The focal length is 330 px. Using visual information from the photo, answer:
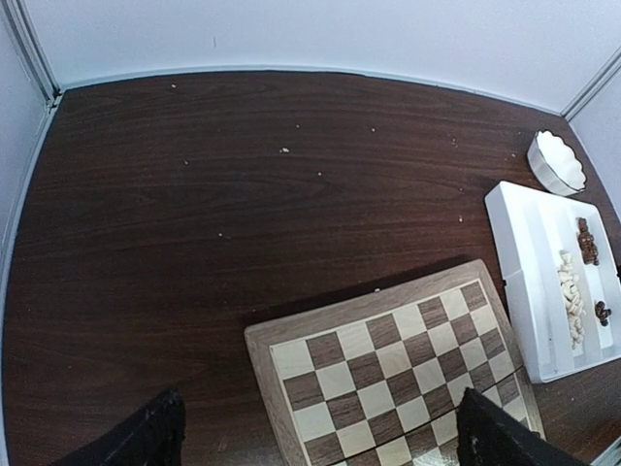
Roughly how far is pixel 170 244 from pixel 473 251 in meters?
0.372

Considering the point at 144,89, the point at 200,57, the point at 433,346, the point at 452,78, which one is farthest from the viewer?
the point at 452,78

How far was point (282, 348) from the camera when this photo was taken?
28.2 centimetres

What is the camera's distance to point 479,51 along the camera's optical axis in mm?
507

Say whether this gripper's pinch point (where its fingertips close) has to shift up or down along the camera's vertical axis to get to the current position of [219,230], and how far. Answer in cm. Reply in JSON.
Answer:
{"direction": "up", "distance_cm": 6.5}

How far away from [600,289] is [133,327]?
69.5 centimetres

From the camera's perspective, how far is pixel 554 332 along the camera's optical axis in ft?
1.188

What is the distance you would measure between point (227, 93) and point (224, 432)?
0.435 m

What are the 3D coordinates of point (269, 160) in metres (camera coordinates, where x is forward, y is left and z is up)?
(0.396, 0.062, 0.101)

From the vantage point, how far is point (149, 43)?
403mm

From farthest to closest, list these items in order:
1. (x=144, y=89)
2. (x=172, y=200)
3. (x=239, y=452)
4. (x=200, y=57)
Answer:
(x=200, y=57) > (x=144, y=89) > (x=172, y=200) > (x=239, y=452)

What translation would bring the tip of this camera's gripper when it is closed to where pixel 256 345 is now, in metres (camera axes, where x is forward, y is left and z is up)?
(0.186, 0.057, -0.040)

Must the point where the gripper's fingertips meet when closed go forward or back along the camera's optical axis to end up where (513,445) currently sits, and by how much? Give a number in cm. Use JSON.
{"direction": "back", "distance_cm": 3.5}

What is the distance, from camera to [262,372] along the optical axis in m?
0.269

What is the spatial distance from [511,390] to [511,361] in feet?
0.113

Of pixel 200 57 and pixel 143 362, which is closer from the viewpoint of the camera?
pixel 143 362

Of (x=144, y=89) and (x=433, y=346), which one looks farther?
(x=144, y=89)

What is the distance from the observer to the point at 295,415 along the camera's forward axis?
258 millimetres

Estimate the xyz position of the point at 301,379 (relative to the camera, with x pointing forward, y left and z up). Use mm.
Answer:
(273, 16, -122)

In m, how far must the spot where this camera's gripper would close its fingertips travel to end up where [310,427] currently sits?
0.196

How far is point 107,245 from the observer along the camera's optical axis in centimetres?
31.1

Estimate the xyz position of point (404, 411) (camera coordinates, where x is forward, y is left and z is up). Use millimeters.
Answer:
(275, -81, -161)

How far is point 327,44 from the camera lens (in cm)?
47.7

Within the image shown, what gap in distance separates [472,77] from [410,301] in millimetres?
522

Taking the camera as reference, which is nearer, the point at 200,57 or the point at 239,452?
the point at 239,452

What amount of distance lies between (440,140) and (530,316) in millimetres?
297

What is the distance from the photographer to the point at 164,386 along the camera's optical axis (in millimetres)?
267
